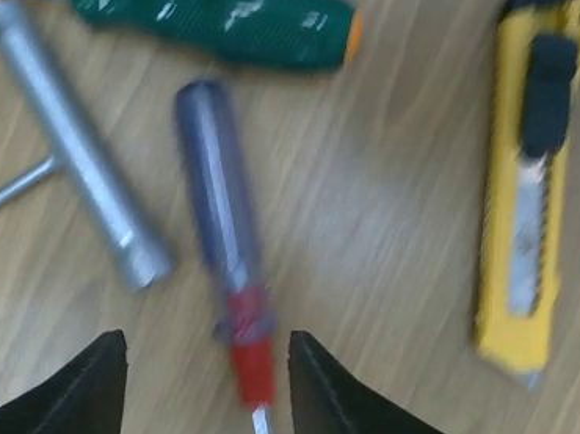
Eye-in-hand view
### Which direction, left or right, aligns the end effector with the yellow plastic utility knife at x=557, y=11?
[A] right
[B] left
A

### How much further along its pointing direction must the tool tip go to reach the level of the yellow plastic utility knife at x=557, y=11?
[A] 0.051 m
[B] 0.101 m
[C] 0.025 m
B

